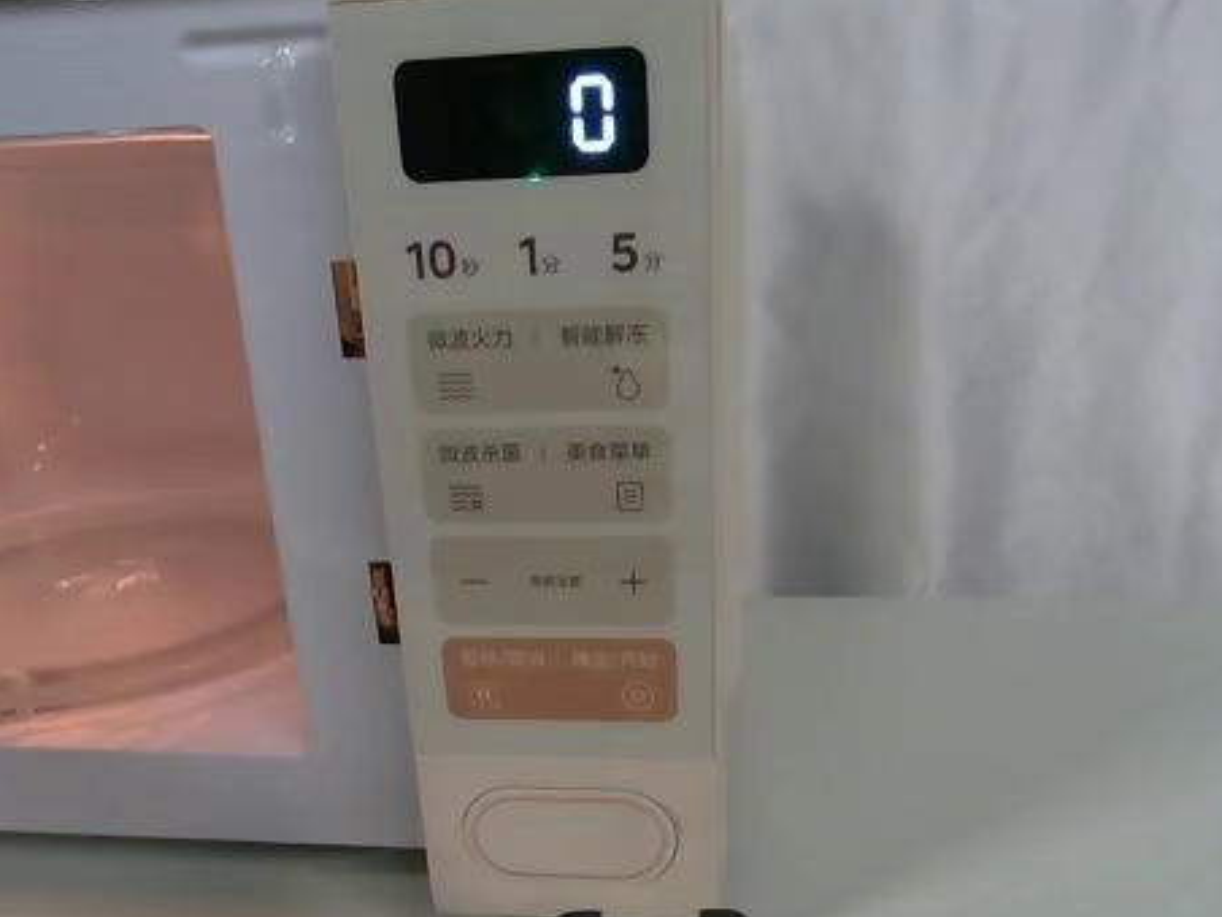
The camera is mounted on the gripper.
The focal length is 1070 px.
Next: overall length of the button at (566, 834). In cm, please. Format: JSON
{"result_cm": 5.7}

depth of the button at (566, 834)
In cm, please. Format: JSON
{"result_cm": 28.5}

